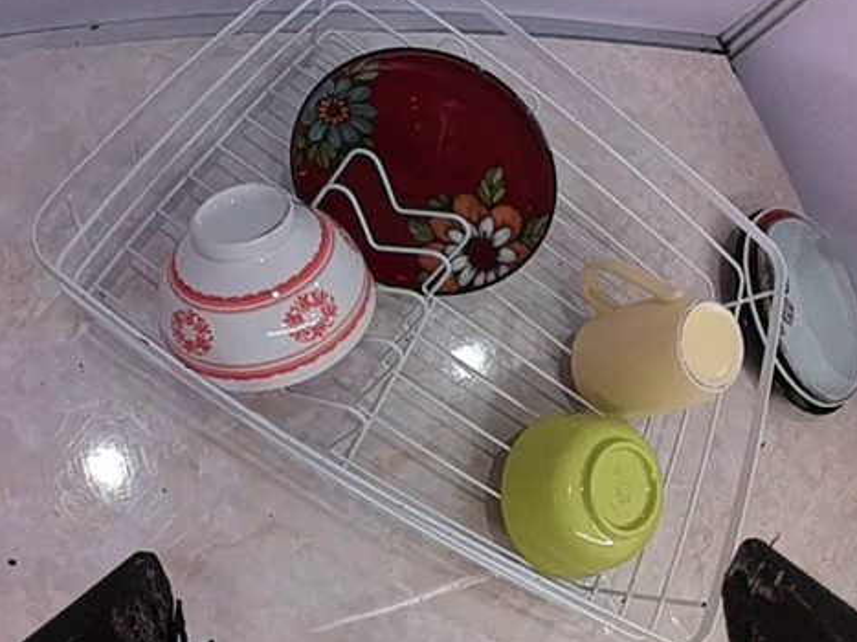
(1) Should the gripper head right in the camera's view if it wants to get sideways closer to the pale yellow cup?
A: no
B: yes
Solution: B
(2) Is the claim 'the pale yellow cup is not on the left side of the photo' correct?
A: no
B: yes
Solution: B
